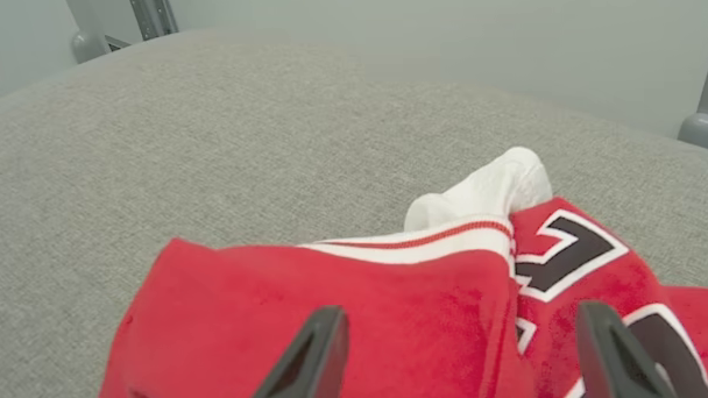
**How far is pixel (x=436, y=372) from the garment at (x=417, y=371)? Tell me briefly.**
I'd say 0.4 cm.

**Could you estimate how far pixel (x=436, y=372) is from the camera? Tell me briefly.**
Looks like 12.5 cm.

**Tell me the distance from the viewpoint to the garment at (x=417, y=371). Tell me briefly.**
It's about 12.7 cm away.

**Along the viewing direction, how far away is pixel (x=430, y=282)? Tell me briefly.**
Roughly 14.4 cm.

